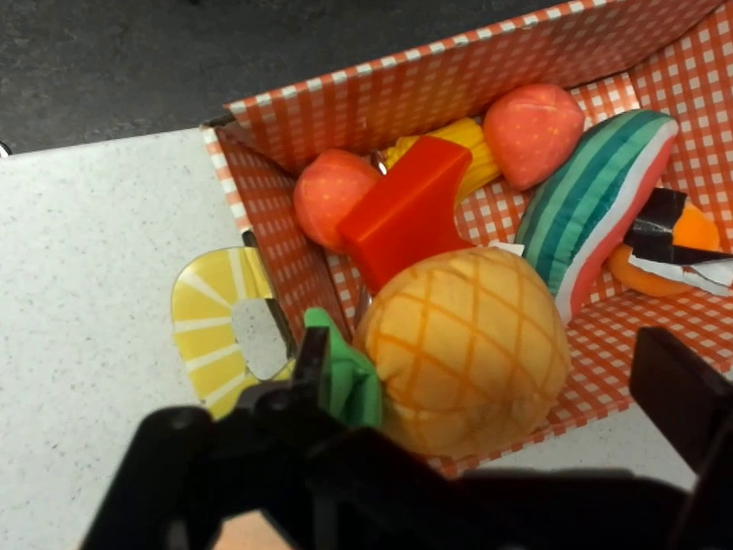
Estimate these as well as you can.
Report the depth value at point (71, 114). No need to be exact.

112 cm from the camera.

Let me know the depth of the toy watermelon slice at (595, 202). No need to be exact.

Around 29 cm.

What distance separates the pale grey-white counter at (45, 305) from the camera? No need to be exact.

Looks like 32 cm.

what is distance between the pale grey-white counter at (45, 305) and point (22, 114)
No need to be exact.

Looks like 99 cm.

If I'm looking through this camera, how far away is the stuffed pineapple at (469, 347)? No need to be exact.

About 21 cm from the camera.

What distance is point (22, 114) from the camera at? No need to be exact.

111 cm or so.

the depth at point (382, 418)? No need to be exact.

22 cm or so.

